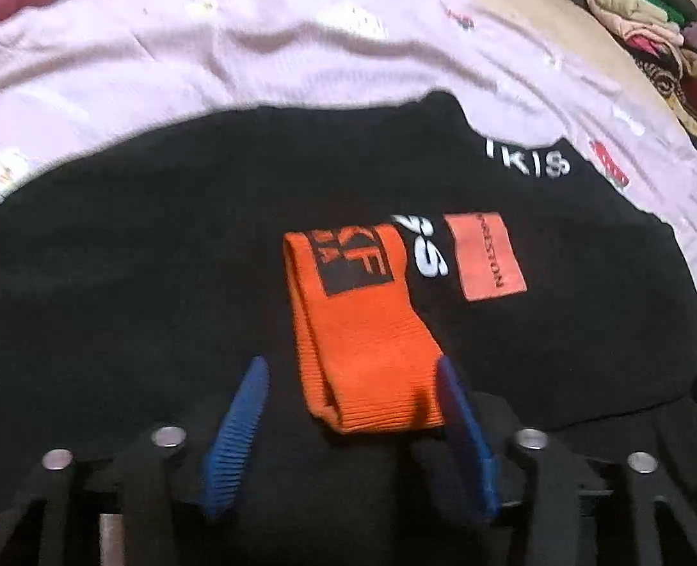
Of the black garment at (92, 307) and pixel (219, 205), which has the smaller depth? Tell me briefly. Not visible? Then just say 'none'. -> The black garment at (92, 307) is closer to the camera.
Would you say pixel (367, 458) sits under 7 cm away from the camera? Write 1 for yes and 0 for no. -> 0
